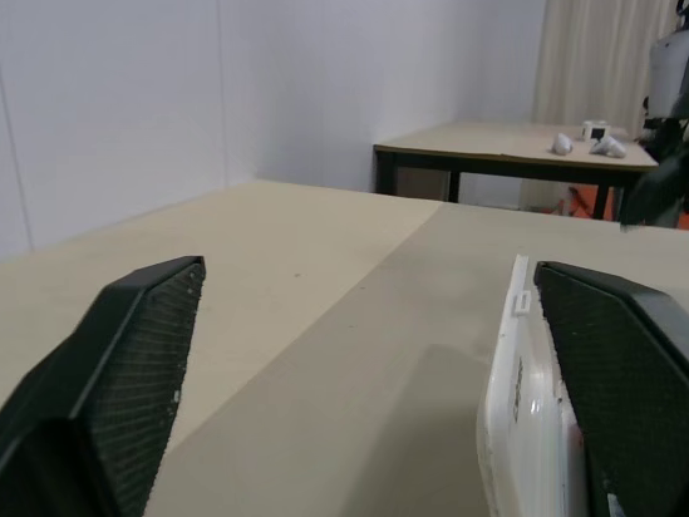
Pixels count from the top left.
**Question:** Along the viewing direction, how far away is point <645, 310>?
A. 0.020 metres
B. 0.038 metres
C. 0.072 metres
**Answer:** C

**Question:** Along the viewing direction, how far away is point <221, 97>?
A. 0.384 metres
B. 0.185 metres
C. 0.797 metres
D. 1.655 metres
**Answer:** C

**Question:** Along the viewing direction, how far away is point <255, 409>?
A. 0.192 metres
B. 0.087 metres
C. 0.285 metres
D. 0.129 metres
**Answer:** C

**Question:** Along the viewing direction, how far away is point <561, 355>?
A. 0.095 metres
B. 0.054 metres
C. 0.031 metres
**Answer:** A

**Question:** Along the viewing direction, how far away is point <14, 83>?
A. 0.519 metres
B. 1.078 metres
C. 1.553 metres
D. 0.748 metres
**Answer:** A

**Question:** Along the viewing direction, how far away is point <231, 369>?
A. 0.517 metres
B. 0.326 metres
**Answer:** B

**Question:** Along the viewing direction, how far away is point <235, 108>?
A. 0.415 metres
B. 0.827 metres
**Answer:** B

